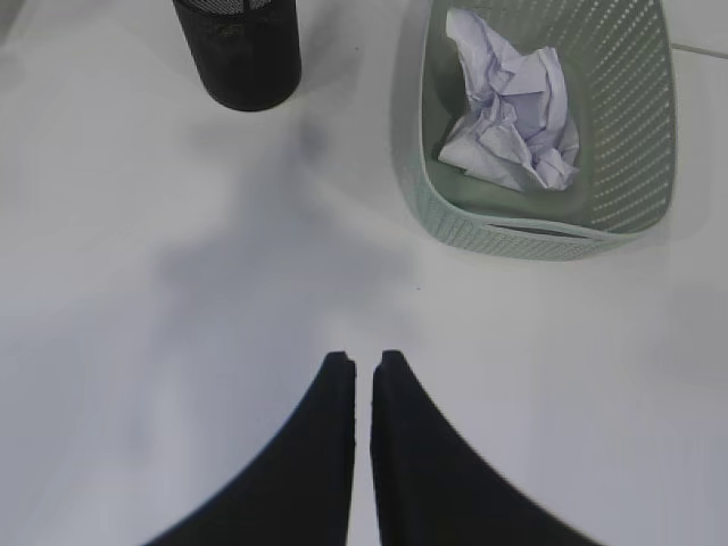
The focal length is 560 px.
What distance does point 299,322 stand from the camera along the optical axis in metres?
0.379

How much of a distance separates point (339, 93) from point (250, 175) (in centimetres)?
9.6

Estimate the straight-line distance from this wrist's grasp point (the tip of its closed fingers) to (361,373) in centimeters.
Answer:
25.5

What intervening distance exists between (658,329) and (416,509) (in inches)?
14.93

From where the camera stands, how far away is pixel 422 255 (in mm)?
398

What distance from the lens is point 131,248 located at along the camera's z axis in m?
0.390

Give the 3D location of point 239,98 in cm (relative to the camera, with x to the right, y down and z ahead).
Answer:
(-9.2, -11.2, 41.0)

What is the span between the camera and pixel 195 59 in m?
0.393

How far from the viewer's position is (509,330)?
384 mm

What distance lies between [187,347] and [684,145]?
401mm

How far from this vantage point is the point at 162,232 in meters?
0.394

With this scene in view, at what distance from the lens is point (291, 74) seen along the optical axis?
0.415 meters

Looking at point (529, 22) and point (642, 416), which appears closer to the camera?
point (642, 416)

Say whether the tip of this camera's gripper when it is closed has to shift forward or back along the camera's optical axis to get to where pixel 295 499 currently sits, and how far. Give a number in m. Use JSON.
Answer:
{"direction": "back", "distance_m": 0.053}

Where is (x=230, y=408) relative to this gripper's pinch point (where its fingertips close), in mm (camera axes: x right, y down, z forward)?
(-86, 76, 240)

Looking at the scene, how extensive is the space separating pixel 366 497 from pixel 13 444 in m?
0.222

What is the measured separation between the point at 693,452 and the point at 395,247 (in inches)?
9.25

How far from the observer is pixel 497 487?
0.071m

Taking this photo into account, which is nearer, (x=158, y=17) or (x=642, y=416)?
(x=642, y=416)

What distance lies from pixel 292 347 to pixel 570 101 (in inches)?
11.33

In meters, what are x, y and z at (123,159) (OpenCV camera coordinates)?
(-0.177, -0.067, 0.410)

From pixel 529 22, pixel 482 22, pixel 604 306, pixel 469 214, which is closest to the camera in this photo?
pixel 469 214

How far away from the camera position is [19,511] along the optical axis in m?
0.338

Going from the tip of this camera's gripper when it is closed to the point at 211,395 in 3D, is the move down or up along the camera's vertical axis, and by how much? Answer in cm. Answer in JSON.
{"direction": "down", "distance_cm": 6.8}

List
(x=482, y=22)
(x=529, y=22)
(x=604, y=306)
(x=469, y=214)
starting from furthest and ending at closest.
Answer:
(x=529, y=22), (x=604, y=306), (x=482, y=22), (x=469, y=214)

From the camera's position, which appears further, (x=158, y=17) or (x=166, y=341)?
(x=158, y=17)

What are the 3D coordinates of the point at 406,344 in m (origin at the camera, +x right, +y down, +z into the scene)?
(0.028, 0.063, 0.377)
